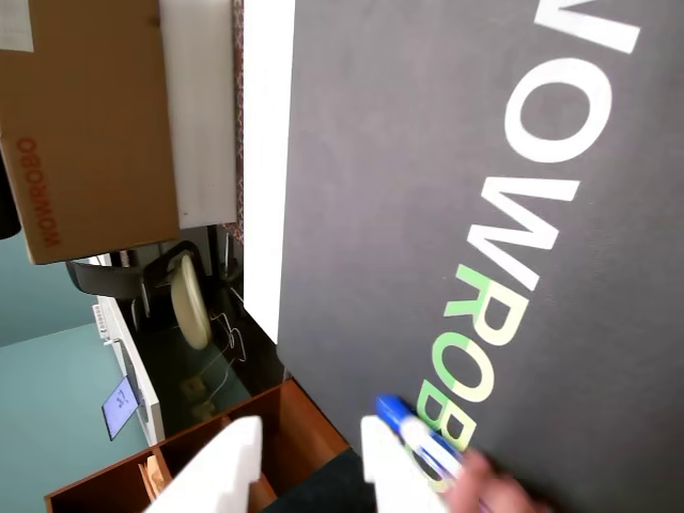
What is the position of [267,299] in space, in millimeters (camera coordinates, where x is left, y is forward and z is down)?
(78, 400, 41)

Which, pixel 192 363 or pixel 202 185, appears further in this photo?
pixel 192 363

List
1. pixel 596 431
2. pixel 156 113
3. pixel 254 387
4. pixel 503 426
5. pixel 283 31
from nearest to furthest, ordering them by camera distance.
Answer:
pixel 596 431
pixel 503 426
pixel 283 31
pixel 156 113
pixel 254 387

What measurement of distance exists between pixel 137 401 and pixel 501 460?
211.4 centimetres

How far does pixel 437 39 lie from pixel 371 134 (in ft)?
0.206

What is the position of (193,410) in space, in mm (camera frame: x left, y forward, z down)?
(867, 2209, 885)

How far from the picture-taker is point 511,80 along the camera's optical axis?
0.520 ft

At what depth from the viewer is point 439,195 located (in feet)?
0.652

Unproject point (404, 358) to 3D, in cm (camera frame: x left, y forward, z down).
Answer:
(-4.3, 24.8, 6.5)

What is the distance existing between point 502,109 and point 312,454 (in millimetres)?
2014

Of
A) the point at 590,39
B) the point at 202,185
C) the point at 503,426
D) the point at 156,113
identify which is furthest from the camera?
the point at 202,185

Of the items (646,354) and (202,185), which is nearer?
(646,354)

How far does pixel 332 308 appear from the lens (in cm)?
30.2

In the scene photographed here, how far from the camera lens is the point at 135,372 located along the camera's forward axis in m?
1.769

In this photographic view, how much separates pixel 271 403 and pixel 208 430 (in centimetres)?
39.7

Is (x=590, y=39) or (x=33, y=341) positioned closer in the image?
(x=590, y=39)

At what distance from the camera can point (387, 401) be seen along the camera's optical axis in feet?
0.862

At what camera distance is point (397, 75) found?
8.11 inches

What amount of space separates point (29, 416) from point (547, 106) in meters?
2.877

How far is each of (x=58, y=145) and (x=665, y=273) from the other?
0.717 meters

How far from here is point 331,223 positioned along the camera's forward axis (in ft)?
0.920

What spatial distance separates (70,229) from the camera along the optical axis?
2.061 ft

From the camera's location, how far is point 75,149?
22.77 inches
